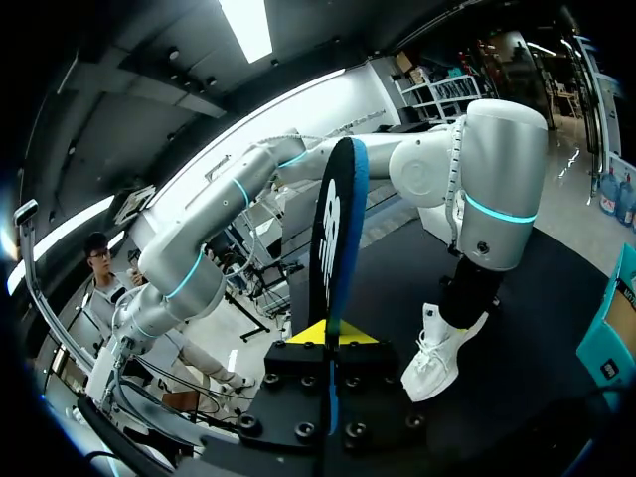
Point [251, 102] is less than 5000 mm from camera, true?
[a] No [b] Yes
b
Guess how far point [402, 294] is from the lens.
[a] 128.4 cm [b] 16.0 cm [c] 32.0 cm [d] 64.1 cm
d
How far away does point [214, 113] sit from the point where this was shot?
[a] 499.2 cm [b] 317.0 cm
b
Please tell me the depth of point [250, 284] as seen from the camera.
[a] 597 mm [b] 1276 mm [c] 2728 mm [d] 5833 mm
c
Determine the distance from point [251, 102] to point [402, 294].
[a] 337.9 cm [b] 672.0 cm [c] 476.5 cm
c
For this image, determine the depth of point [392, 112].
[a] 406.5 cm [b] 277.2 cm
a
